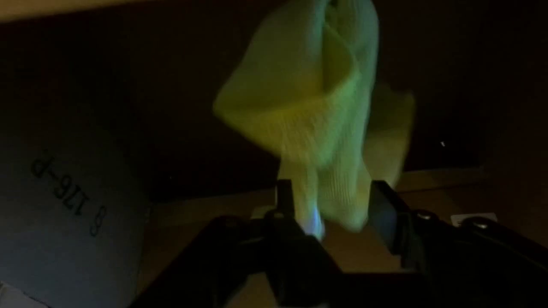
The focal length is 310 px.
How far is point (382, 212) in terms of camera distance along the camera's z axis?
155 mm

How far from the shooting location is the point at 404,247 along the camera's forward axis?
13.3 centimetres

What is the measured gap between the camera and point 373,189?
16.8 centimetres

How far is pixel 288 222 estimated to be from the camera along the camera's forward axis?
121 millimetres

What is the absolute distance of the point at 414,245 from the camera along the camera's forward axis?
112mm

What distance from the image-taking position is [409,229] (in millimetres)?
127

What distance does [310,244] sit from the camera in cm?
9.9

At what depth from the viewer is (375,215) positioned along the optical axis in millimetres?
166
